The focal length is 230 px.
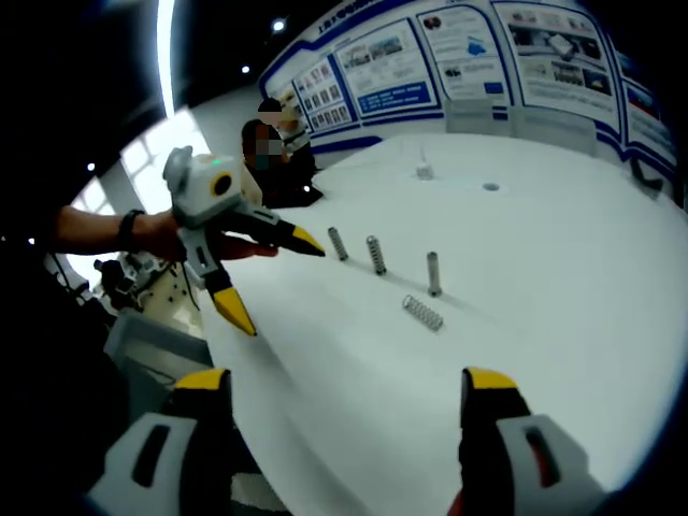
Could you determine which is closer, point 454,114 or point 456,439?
point 456,439

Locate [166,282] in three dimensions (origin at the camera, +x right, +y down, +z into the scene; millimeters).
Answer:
(-2902, 254, 2732)

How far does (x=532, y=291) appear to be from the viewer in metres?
0.196

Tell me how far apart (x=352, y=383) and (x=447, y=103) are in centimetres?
210.5

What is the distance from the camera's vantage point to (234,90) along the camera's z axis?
3.047 metres

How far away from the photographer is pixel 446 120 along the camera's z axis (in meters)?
1.493

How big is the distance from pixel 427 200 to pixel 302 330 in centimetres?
34.0

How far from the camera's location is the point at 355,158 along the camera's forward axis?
0.887 meters

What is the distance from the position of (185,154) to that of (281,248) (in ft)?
1.031

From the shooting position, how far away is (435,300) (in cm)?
24.3

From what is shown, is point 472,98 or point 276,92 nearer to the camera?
point 472,98

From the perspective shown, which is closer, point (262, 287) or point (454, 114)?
point (262, 287)

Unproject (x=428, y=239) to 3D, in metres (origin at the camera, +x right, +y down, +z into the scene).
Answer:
(0.124, -0.042, 0.329)

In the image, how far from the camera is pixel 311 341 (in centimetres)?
25.6

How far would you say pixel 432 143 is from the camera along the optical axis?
30.29 inches

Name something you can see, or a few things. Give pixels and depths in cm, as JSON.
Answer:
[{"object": "loose spring", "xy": [421, 312], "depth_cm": 23.3}, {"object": "bare pin", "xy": [432, 274], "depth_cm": 23.0}]

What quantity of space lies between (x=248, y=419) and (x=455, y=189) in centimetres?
52.9

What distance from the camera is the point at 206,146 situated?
10.469ft
